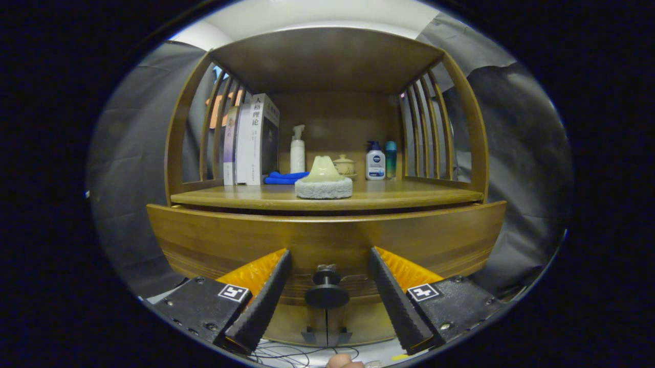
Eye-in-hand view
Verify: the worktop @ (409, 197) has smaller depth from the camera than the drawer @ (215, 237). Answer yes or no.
no
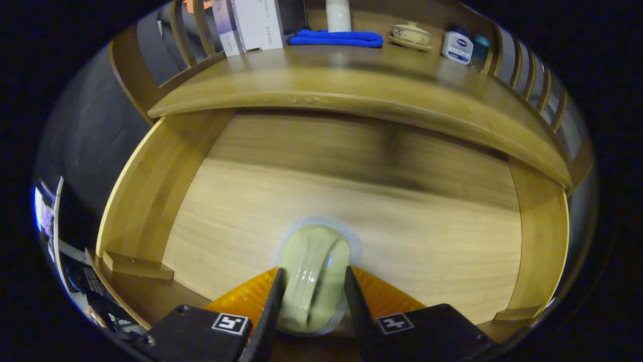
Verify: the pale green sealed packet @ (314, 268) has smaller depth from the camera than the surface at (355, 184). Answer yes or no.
yes
